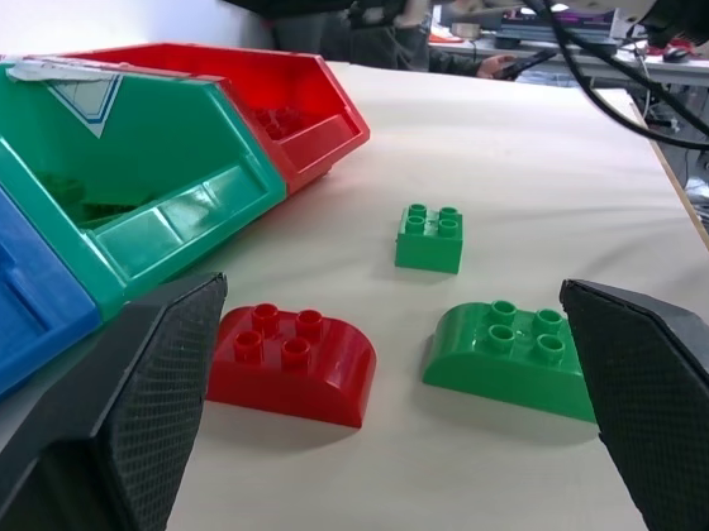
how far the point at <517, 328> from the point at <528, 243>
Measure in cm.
about 11.3 cm
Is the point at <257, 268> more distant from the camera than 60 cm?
no
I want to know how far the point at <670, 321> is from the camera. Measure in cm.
about 7.3 cm
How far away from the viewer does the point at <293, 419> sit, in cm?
about 16.4 cm
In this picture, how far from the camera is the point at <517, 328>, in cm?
about 17.7 cm
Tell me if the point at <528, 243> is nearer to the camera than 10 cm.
no
